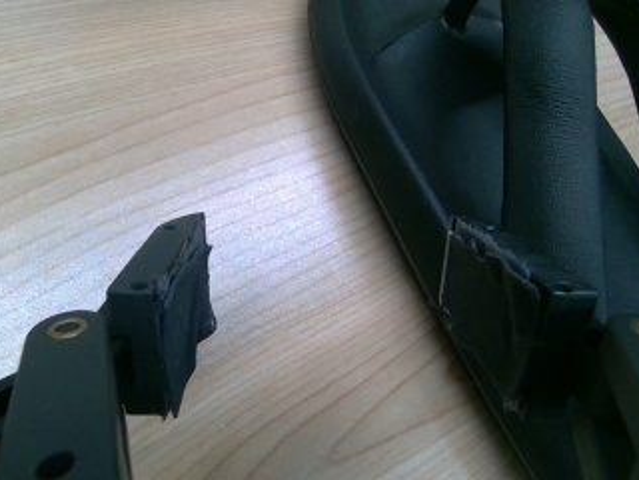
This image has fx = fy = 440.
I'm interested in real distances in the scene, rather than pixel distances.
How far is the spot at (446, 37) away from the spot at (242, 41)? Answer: 3.5 in
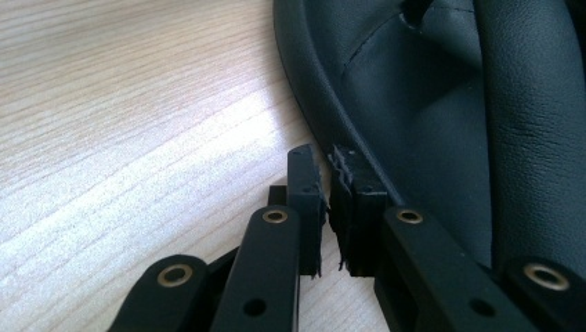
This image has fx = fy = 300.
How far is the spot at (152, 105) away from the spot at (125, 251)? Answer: 2.0 in
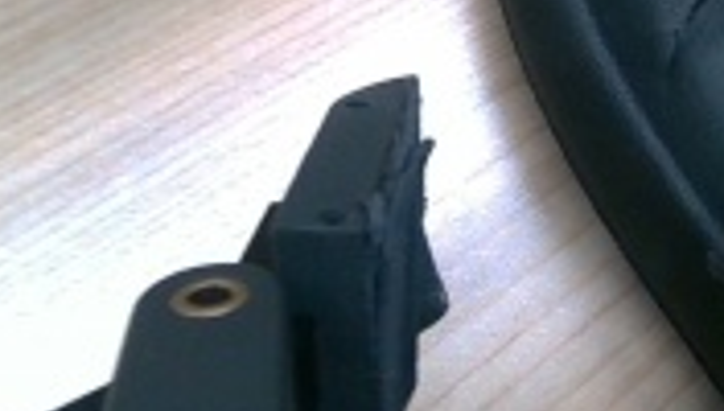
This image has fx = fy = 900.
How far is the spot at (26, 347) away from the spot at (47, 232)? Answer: 0.7 in
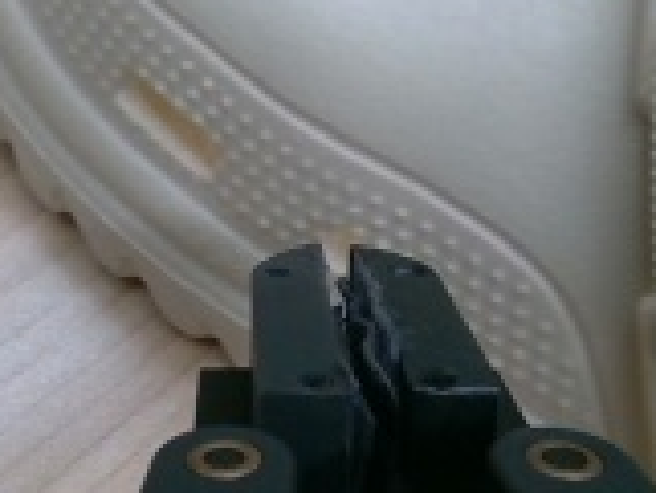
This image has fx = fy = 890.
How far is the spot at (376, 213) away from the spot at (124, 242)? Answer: 2.0 in
